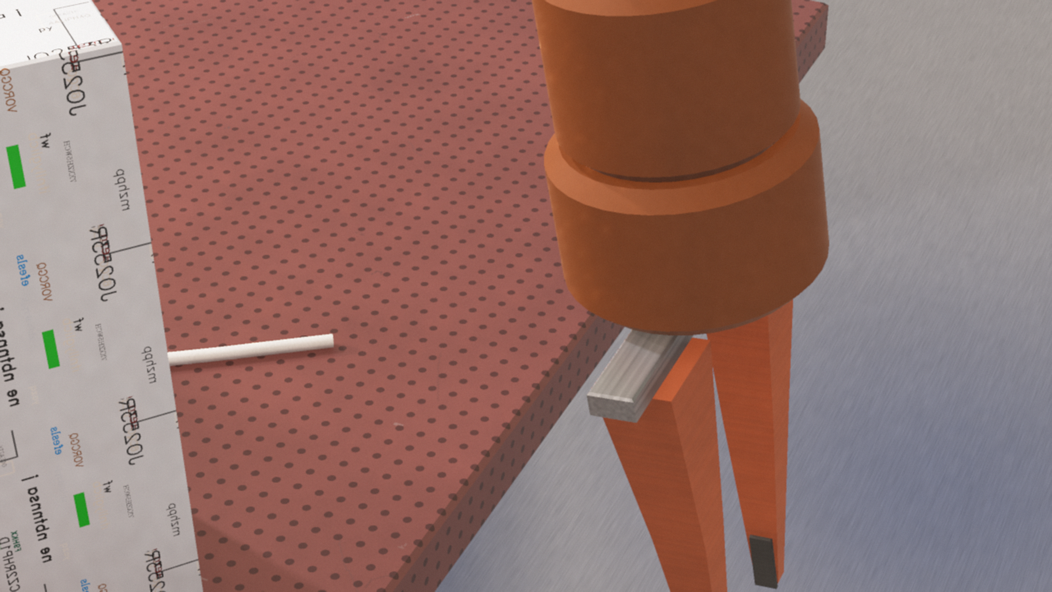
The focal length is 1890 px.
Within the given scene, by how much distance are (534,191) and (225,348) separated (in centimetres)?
16.6

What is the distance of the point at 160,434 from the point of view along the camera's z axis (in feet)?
1.80

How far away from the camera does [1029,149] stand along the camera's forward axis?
2342 millimetres

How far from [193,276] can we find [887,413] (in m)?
1.26

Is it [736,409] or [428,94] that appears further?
[428,94]

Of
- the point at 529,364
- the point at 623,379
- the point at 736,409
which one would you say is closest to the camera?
the point at 623,379

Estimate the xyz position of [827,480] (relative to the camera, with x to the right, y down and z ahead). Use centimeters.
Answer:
(29.1, 17.8, 182.5)

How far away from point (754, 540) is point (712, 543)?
0.173 ft

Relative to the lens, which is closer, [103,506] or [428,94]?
[103,506]

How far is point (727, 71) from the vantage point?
14.02 inches

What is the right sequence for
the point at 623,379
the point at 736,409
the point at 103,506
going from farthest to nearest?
the point at 103,506, the point at 736,409, the point at 623,379

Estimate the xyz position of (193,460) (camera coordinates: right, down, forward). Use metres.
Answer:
(-0.116, 0.057, 0.661)

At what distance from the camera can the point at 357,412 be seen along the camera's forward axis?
26.85 inches

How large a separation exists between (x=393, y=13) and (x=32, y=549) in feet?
1.51

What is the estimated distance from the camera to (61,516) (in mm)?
549

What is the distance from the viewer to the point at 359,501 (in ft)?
2.10

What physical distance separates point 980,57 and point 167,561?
2136 millimetres

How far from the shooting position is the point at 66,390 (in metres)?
0.53

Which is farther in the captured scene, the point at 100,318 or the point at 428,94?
the point at 428,94

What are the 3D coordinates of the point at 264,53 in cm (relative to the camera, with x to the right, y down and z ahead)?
(-12.7, -11.7, 91.5)

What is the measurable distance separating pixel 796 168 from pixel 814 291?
1.74 m

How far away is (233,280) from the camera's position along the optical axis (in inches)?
29.65

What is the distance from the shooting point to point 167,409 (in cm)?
54.7
